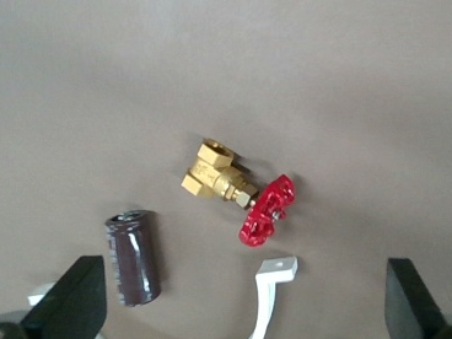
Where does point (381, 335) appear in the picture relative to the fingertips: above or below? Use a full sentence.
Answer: Point (381, 335) appears below the fingertips in the picture.
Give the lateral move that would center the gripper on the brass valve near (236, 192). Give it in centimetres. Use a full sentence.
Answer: In the left-right direction, the brass valve near (236, 192) is displaced from the claw by 1.6cm to the left.
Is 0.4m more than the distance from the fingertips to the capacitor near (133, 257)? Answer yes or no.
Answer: Yes.
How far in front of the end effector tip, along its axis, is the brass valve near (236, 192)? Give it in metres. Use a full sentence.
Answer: Ignoring sideways offset, the brass valve near (236, 192) is ahead of the fingertips along the approach axis by 0.155m.
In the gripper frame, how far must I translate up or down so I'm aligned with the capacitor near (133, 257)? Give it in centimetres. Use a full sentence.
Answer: The TCP, moving up or down in gripper coordinates to center on the capacitor near (133, 257), needs to go 6.0cm down.
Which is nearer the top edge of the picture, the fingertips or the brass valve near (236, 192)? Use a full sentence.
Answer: The brass valve near (236, 192) is nearer the top of the picture than the fingertips.
